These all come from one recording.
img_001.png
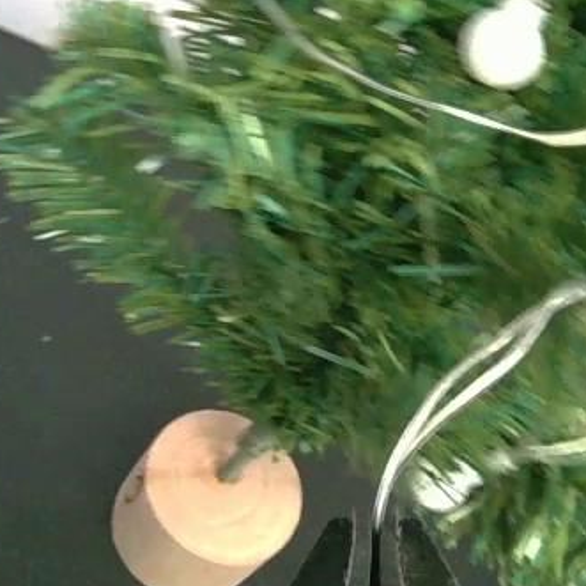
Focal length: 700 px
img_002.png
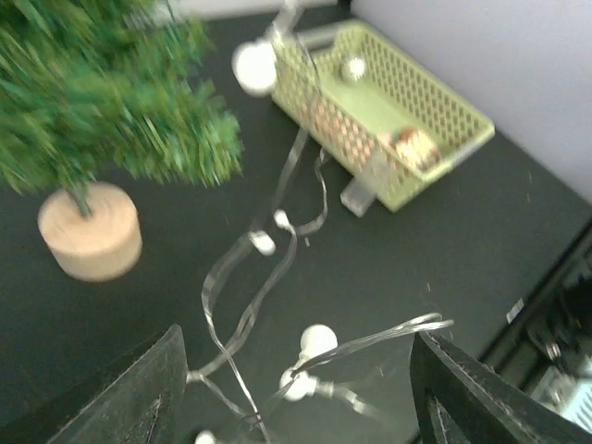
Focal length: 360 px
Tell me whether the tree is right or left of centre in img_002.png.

Left

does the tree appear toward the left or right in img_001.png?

Right

